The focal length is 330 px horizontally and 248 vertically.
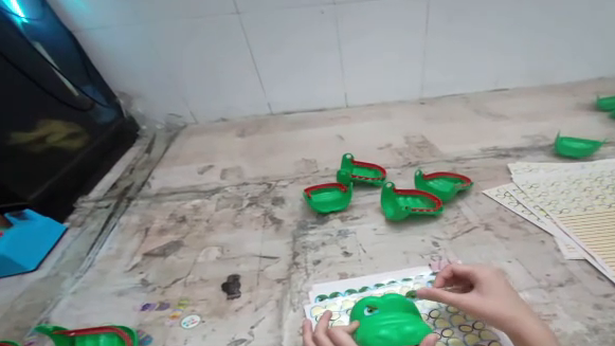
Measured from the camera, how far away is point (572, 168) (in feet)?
2.096

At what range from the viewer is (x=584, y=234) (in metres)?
0.450

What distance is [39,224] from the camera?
0.666 metres

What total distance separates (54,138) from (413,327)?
107.3 cm

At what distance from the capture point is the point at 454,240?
48.8 cm

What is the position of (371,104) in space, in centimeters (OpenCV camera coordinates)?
(22.4, -28.9, 122.6)

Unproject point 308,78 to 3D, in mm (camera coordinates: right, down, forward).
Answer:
(16, -366, 1182)

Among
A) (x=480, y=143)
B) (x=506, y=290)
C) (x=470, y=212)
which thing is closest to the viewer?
(x=506, y=290)

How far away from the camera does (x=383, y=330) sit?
272 millimetres

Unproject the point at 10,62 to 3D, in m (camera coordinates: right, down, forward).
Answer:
(-0.624, -0.289, 0.909)

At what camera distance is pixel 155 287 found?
50.1cm

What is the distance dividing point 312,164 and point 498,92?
0.789 meters

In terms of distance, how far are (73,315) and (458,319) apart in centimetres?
54.4

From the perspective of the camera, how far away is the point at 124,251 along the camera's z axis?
1.991 ft

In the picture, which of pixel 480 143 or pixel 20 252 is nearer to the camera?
pixel 20 252

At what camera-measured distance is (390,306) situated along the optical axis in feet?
1.086

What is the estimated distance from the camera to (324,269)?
18.54 inches

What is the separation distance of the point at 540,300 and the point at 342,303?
0.257m

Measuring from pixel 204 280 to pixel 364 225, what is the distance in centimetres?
28.5

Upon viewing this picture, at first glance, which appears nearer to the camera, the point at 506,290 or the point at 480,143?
the point at 506,290

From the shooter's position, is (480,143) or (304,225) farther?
(480,143)

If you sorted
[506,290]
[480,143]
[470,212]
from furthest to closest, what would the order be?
1. [480,143]
2. [470,212]
3. [506,290]

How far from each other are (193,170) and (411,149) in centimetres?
54.5
